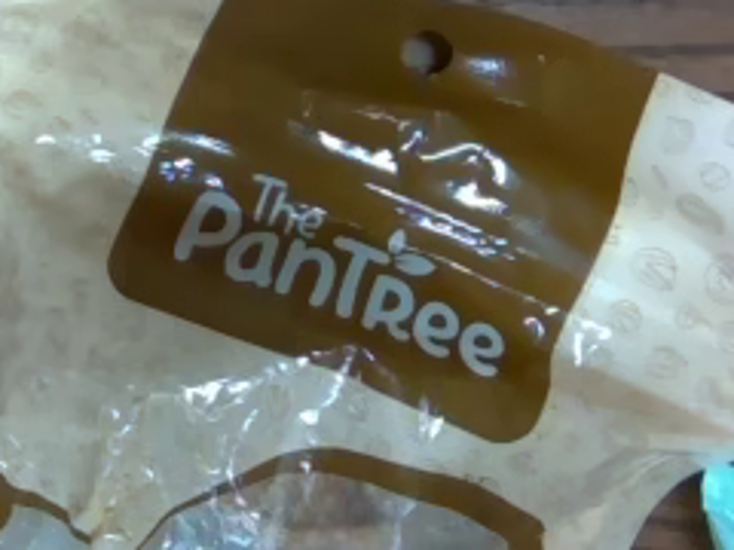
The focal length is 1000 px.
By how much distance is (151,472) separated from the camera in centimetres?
16.0

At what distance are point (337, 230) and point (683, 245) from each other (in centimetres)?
5.4

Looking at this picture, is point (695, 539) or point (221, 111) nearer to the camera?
point (221, 111)

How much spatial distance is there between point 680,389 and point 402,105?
62 mm

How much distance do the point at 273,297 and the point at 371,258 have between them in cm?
1.6

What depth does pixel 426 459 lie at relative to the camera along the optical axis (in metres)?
0.156

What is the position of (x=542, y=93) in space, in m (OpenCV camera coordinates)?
(0.026, -0.028, 0.164)

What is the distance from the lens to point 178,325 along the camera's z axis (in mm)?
152

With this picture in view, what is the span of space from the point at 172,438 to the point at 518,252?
0.200 feet

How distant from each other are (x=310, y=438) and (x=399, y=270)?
0.096ft

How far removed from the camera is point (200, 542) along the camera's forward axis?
0.165 metres

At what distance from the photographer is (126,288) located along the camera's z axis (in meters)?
0.151

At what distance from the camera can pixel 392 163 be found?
6.25 inches

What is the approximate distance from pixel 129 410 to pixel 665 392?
84mm

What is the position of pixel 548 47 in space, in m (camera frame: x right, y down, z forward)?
(0.027, -0.036, 0.166)

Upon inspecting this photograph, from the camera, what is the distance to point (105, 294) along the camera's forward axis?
0.152 meters

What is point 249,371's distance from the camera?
153 millimetres

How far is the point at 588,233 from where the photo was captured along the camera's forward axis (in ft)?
0.533

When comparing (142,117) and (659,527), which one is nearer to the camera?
(142,117)

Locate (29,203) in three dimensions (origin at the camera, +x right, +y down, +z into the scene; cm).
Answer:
(-5.4, -1.2, 15.3)

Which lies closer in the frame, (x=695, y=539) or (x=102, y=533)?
(x=102, y=533)
